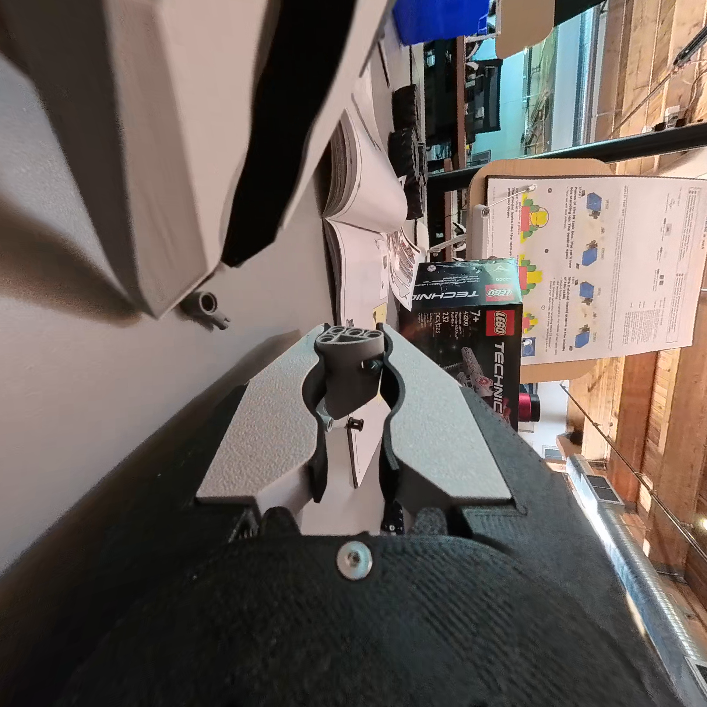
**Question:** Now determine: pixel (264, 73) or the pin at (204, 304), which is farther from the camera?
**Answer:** The pin at (204, 304), I'd say.

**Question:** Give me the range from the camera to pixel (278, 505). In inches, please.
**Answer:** Approximately 2.6 in.

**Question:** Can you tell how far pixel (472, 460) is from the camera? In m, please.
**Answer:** 0.071 m.

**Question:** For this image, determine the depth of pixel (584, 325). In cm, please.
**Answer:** The depth is 49.2 cm.

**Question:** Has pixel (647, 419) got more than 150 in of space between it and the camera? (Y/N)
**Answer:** Y

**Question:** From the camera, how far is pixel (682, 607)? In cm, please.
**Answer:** I'd say 361.4 cm.

